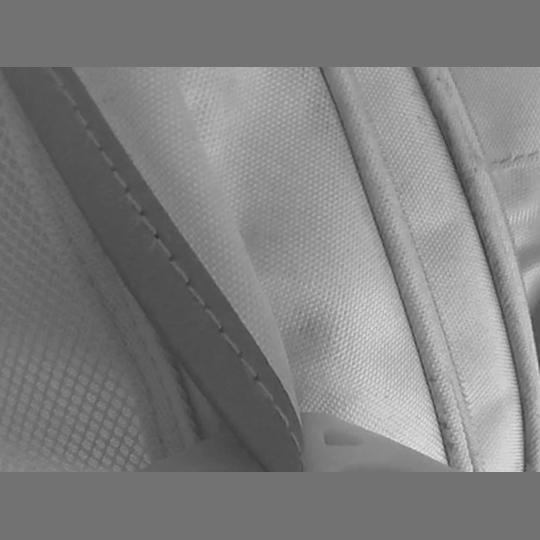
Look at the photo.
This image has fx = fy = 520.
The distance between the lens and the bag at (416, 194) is 11.2 centimeters.
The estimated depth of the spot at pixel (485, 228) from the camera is 11.6 centimeters.
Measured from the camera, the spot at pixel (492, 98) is 12.9 centimeters away.
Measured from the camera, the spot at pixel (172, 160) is 8.4 centimeters away.
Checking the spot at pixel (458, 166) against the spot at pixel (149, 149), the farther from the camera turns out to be the spot at pixel (458, 166).
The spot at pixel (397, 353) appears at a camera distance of 10.4 centimeters.
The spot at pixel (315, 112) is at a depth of 10.3 centimeters.
